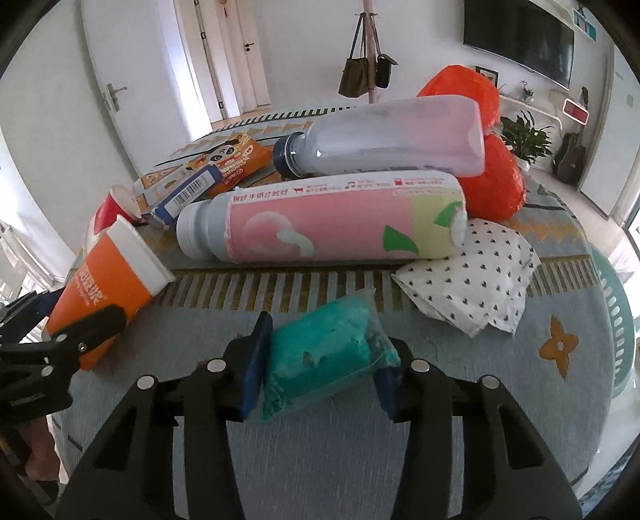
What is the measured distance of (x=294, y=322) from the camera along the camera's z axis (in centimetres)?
10.2

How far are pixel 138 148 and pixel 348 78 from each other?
132.0cm

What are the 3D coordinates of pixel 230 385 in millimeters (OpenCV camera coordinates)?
(-29, 40, 68)

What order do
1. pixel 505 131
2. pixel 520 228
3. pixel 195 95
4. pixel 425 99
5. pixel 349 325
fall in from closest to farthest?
pixel 349 325 < pixel 425 99 < pixel 520 228 < pixel 505 131 < pixel 195 95

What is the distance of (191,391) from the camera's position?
60 millimetres

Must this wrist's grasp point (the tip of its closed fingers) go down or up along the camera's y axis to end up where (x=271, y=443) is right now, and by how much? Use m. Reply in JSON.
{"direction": "down", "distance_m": 0.050}

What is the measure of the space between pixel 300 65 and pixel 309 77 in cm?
10.6

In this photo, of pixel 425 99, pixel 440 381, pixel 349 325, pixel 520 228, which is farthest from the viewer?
pixel 520 228

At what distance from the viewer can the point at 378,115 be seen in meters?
0.124

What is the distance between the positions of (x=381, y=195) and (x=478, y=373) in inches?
4.10

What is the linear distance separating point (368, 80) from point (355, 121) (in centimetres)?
136.1

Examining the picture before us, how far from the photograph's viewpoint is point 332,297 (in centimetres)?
13.6

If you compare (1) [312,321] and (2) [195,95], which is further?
(2) [195,95]

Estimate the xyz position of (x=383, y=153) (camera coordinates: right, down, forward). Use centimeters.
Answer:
(3.7, -6.2, 12.9)

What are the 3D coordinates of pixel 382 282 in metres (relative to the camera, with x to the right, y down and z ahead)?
(0.036, 0.012, 0.138)

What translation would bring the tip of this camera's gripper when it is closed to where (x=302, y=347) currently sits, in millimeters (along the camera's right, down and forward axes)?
(-7, -5, -44)

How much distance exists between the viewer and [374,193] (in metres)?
0.113

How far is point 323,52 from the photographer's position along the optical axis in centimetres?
114.2

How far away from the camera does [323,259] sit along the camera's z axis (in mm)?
132

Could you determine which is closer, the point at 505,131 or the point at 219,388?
the point at 219,388

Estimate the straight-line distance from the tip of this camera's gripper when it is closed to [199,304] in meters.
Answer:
0.080

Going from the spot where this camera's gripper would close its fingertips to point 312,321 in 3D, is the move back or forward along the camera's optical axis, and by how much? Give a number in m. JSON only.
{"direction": "back", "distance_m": 0.034}

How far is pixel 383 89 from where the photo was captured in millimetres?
1307

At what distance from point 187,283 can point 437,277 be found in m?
0.159

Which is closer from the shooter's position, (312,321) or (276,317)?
(312,321)

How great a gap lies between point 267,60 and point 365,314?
1796 mm

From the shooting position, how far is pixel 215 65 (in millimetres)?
2101
